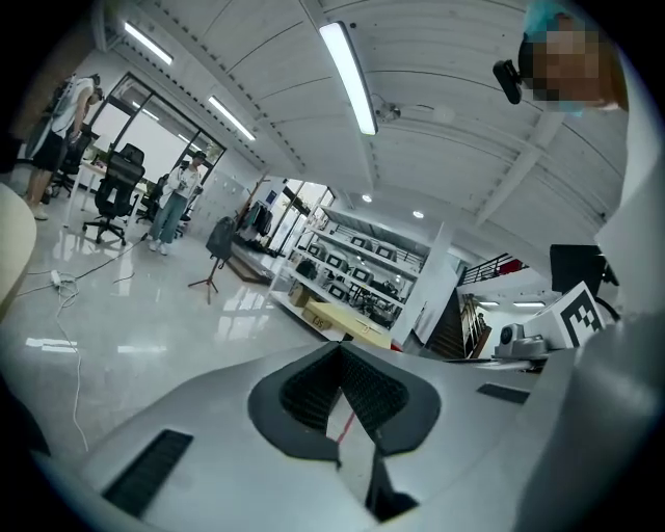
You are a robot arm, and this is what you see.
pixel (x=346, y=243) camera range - 222 centimeters
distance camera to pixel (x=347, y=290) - 232 centimeters
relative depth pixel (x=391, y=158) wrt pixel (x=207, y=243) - 56 centimeters
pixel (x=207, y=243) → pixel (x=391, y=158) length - 273 centimeters
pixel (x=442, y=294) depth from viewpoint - 394 centimeters
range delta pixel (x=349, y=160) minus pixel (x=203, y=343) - 158 centimeters
